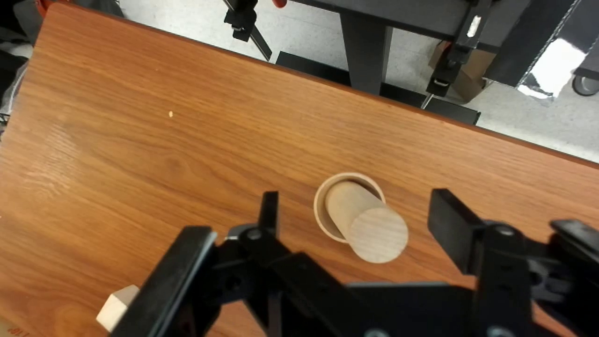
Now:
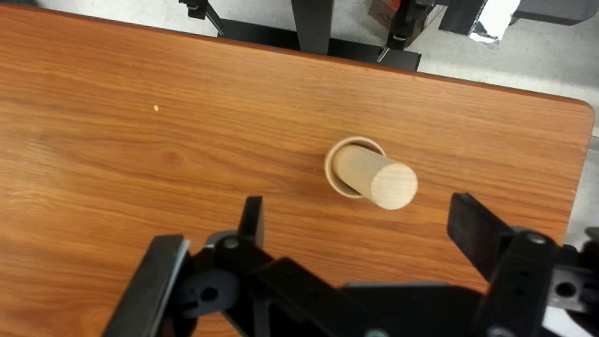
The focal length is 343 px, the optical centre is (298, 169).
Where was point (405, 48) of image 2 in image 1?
[464, 104]
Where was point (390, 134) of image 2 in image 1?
[405, 180]
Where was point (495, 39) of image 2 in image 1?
[549, 95]
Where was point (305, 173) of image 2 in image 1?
[305, 206]
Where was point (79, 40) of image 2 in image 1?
[118, 41]
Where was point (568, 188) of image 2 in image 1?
out of view
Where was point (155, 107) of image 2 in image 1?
[170, 113]
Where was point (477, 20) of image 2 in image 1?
[529, 72]
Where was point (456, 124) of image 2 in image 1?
[485, 183]
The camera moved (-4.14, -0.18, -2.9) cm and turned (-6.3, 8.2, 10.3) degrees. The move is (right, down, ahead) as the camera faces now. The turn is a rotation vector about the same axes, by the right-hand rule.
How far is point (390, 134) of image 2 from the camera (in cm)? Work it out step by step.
In image 1: (405, 180)
Lens distortion: small
With the camera's turn undone = (405, 180) rotated by (6.3, -8.2, -10.3) degrees = (351, 128)
Parallax in x = 351 − 390 = -39 px
Pixels from centre = 351 − 298 = 53 px
Depth = (focal length × move right − pixels from centre × move ahead) / parallax = (343 × (-4.14) − 53 × (-2.9)) / (-39) = (-1420.02 − (-153.7)) / (-39) = -1266.32 / (-39) = 32.5 cm
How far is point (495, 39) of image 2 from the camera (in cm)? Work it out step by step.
In image 1: (549, 95)
Lens distortion: small
With the camera's turn undone = (549, 95) rotated by (6.3, -8.2, -10.3) degrees = (469, 25)
Parallax in x = 469 − 495 = -26 px
Pixels from centre = 469 − 298 = 171 px
Depth = (focal length × move right − pixels from centre × move ahead) / parallax = (343 × (-4.14) − 171 × (-2.9)) / (-26) = (-1420.02 − (-495.9)) / (-26) = -924.12 / (-26) = 35.5 cm
